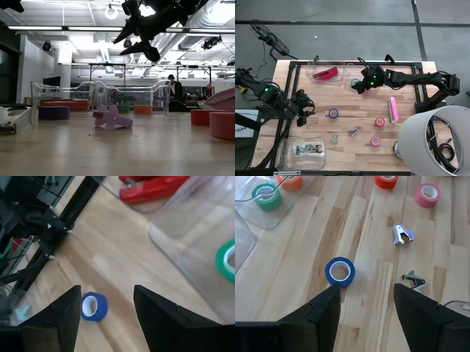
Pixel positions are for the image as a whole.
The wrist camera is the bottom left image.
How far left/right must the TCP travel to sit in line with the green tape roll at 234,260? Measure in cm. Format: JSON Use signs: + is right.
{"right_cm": 18.4}
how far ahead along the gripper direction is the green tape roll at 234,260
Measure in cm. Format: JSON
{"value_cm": 11.3}
